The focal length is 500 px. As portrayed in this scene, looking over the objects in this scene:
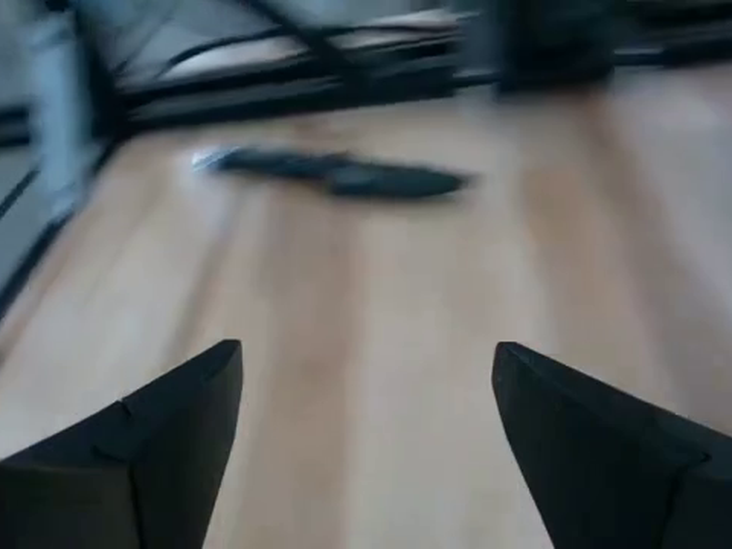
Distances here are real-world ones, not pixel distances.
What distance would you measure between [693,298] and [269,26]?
12.44 inches

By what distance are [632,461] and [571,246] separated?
21.7 cm

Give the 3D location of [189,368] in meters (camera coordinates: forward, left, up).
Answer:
(0.086, 0.032, -0.017)

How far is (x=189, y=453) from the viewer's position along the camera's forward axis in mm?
74

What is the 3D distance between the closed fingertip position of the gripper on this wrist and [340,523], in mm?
111

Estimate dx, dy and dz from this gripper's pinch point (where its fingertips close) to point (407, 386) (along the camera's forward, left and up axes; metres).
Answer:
(0.116, -0.018, -0.032)

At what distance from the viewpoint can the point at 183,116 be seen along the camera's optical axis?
1.359 ft

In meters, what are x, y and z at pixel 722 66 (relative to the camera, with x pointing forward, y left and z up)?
(0.358, -0.241, 0.142)

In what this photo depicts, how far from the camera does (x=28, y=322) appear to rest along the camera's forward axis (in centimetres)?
28.7

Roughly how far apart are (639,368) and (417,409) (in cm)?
9.4

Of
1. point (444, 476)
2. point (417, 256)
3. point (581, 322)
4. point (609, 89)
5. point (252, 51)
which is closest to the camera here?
point (444, 476)

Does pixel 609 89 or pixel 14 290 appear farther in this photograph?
pixel 609 89

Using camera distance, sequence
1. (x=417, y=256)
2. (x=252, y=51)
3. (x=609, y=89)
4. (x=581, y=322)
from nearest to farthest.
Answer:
(x=581, y=322) → (x=417, y=256) → (x=609, y=89) → (x=252, y=51)

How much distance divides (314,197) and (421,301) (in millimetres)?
115

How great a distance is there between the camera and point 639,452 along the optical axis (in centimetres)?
6.7

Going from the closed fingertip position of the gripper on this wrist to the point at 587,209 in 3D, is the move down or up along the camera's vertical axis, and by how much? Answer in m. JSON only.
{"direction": "up", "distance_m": 0.055}

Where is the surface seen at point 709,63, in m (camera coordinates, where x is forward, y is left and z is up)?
(0.362, -0.236, 0.146)

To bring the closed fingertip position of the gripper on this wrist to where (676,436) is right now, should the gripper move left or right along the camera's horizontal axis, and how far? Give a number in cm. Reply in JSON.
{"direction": "right", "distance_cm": 4.0}

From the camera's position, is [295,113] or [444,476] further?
[295,113]

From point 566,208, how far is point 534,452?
22.3 centimetres

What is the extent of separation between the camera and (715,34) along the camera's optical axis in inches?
14.15

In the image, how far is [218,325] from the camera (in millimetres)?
265

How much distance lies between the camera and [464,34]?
38.0 cm

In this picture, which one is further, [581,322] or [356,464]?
[581,322]

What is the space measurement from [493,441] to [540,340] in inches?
2.16

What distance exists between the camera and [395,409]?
8.60 inches

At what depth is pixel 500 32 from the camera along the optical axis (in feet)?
1.186
